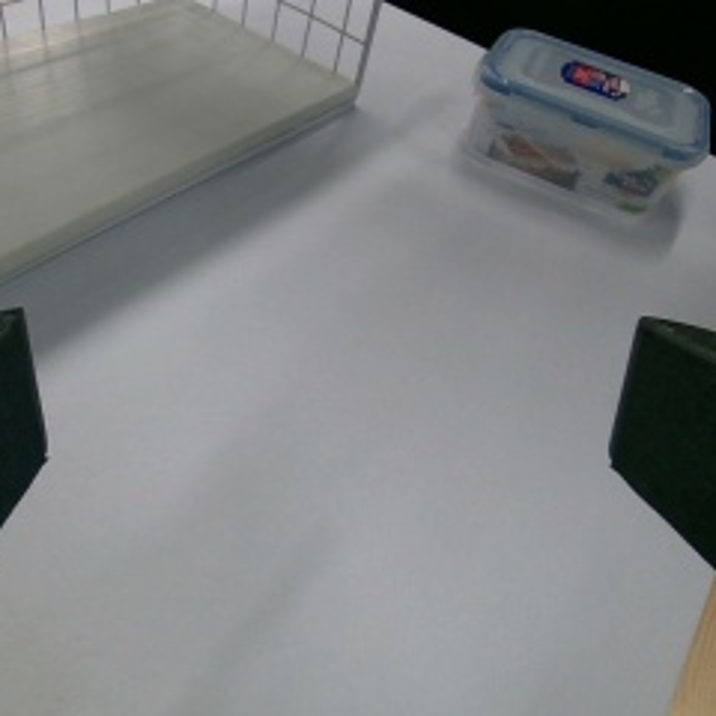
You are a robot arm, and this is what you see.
the small container observed depth: 34cm
the small container aperture needed: 12cm
